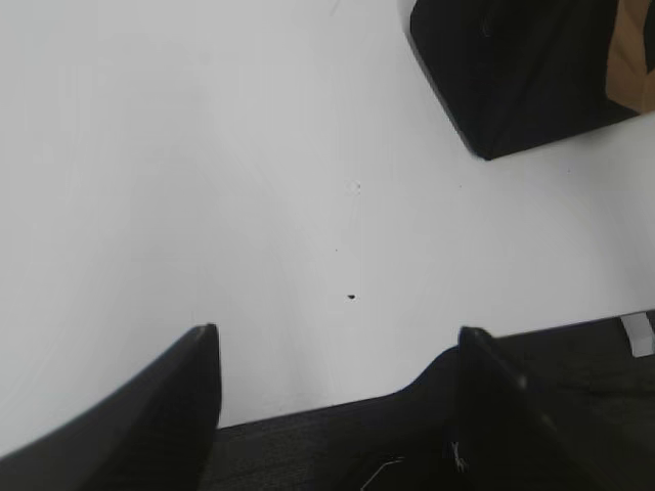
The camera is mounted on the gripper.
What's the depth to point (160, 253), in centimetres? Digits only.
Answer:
35.6
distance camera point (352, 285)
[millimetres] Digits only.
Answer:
361
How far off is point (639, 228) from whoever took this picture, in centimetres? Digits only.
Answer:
39.8
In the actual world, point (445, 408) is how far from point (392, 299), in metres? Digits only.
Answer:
0.080
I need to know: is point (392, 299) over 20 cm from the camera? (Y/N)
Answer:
Y
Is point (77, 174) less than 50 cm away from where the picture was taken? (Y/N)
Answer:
Y
